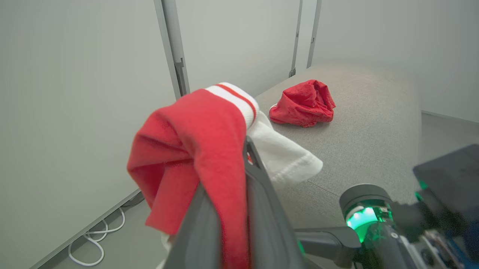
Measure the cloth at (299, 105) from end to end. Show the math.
True size ≈ 16.6 cm
Endpoints: (269, 113), (331, 97)
Apparent size = sqrt((331 - 269)^2 + (113 - 97)^2) = 64 px
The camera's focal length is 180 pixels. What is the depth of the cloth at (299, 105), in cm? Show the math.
Distance = focal length * true size / apparent size = 180 * 16.6 / 64 = 46.7 cm
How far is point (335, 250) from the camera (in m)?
0.119
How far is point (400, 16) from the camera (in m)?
0.930
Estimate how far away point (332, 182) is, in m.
0.367
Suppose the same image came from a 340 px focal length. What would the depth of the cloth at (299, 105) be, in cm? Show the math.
Distance = focal length * true size / apparent size = 340 * 16.6 / 64 = 88.2 cm
